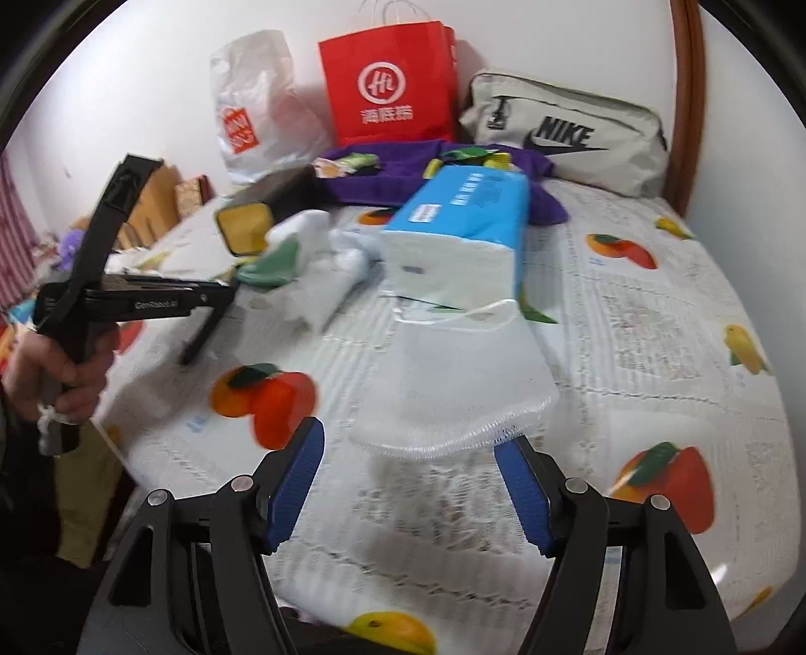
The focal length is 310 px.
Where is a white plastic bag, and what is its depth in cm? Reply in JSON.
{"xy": [466, 381], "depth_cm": 16.7}
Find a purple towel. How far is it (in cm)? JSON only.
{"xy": [404, 162], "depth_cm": 45.2}
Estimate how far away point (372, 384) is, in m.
0.176
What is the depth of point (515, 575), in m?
0.098
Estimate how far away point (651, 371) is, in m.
0.157
